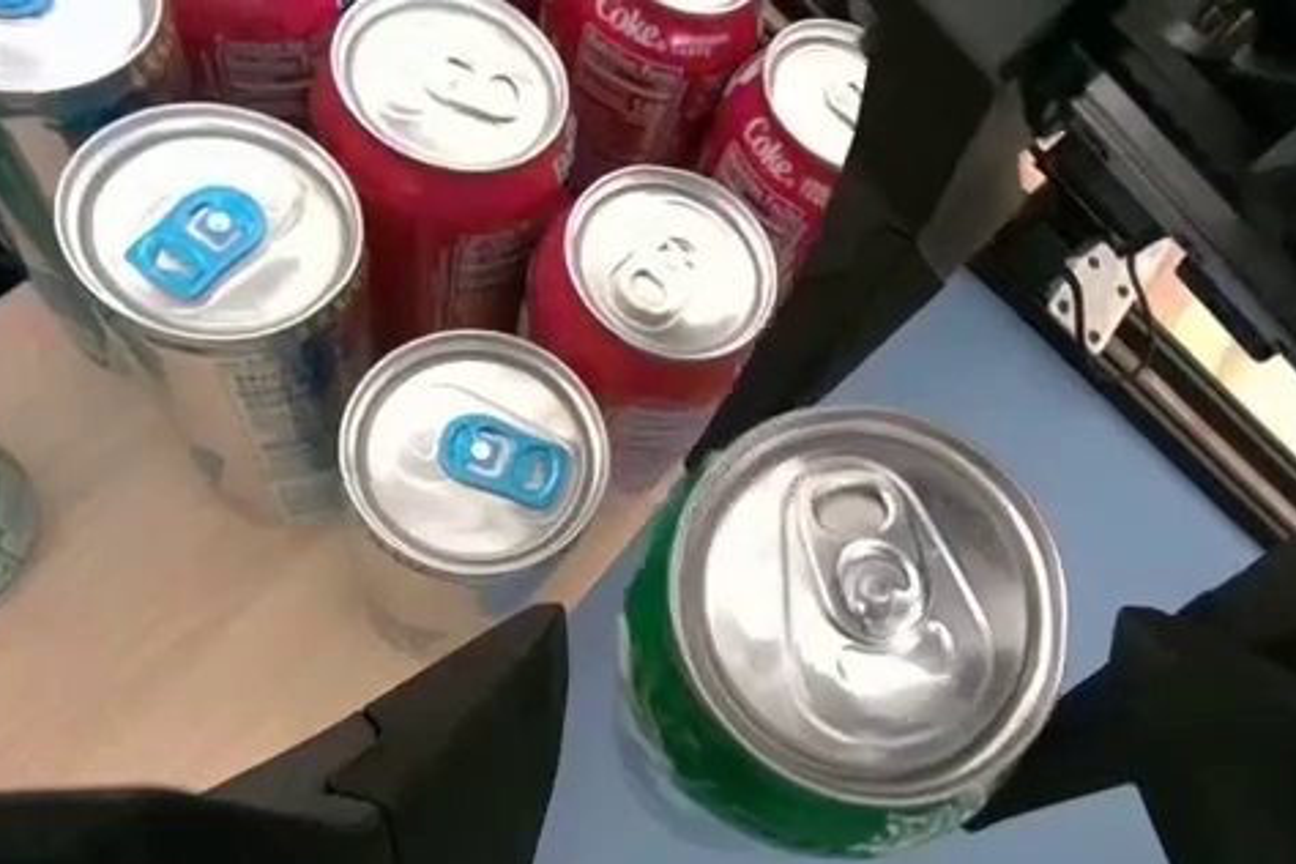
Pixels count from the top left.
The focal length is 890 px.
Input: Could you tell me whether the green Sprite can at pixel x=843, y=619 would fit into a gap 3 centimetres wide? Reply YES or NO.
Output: NO.
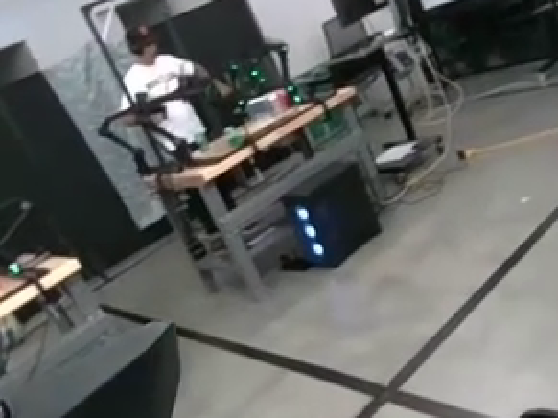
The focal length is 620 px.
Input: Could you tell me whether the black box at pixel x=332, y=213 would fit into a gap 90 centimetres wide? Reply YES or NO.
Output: YES.
